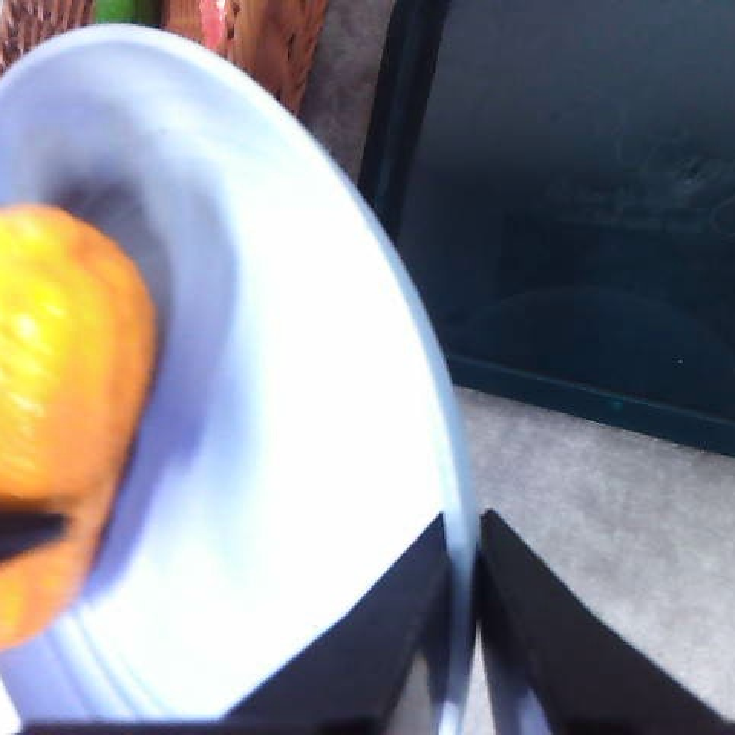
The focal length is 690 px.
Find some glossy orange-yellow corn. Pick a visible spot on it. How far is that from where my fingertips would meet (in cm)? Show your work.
Where the fingertips would meet: at (469, 531), depth ≈ 12.3 cm
Glossy orange-yellow corn: at (40, 383), depth ≈ 14.8 cm
Ahead = object depth - fingertip depth = 14.8 - 12.3 = 2.5 cm
Right of the fingertips ≈ -9.1 cm
Down from the fingertips ≈ -2.6 cm
Distance = sqrt(ahead^2 + right^2 + down^2) = sqrt(2.5^2 + (-9.1)^2 + (-2.6)^2) = 9.8 cm
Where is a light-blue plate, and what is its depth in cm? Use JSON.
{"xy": [297, 460], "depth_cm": 14.9}
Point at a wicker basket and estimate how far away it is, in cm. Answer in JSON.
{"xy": [267, 40], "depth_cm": 26.9}
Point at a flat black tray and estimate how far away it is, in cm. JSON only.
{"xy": [697, 215], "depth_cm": 21.6}
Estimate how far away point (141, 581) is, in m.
0.179
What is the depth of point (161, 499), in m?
0.178
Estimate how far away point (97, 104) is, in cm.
15.0
